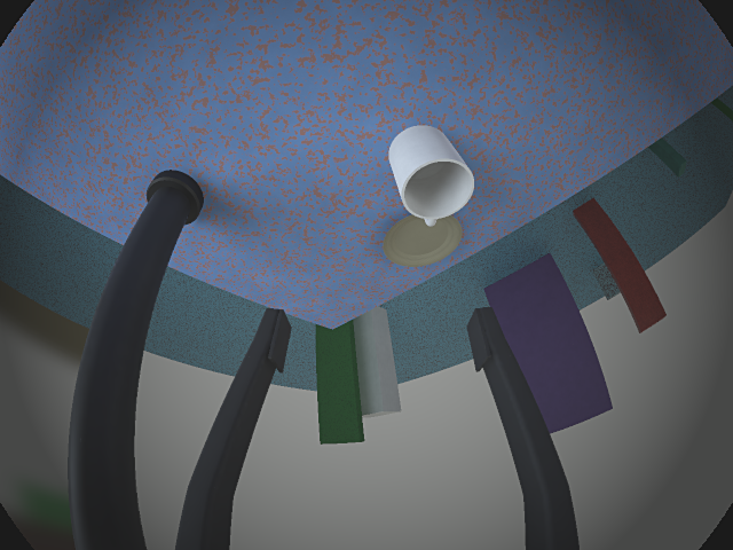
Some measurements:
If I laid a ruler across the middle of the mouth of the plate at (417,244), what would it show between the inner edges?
About 13.3 centimetres
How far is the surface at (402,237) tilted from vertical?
About 89 degrees
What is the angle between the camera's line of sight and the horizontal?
About 35 degrees
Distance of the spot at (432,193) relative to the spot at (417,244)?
About 14.3 centimetres
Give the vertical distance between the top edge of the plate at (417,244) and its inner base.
About 1.0 centimetres
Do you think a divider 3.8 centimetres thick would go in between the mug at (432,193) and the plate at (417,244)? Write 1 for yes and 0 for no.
0
